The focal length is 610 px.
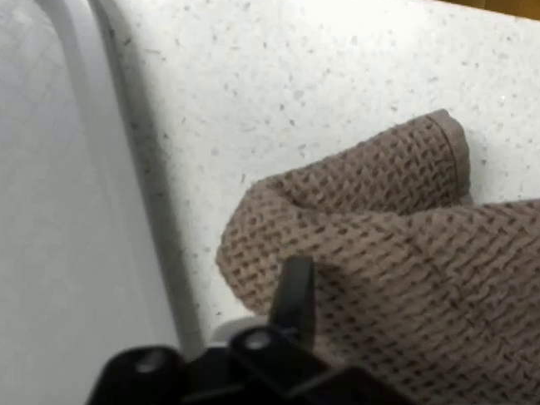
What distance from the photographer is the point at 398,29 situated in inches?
8.86

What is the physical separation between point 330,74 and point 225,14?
45 mm

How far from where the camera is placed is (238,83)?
234 mm

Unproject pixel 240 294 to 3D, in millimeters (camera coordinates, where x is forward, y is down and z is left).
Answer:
(183, 27, 8)

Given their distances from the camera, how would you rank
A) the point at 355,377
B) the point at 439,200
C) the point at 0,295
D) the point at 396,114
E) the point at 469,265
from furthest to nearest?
the point at 0,295 > the point at 396,114 > the point at 439,200 > the point at 469,265 > the point at 355,377

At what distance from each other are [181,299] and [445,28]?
14.5 centimetres

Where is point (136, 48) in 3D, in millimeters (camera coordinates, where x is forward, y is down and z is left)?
(237, -57, 48)

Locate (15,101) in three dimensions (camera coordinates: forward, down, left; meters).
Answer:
(0.241, -0.037, 0.092)

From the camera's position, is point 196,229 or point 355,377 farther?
point 196,229

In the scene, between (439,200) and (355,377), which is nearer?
(355,377)

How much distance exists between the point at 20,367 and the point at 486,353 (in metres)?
0.18

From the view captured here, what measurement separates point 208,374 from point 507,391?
0.10 meters

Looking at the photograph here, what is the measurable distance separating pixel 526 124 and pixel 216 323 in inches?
5.62

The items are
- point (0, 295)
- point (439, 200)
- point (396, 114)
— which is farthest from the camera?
point (0, 295)

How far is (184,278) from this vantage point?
0.795ft

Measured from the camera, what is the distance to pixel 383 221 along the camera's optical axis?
167 millimetres

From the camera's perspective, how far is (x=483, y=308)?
16.3 centimetres

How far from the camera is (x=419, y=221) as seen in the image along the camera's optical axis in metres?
0.17

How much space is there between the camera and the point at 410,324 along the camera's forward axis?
0.16m

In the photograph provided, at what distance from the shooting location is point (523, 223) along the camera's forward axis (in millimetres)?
162

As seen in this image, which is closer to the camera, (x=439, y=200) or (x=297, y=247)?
(x=297, y=247)

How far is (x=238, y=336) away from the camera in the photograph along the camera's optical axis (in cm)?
11.5

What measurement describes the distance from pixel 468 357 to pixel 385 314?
2.7 cm
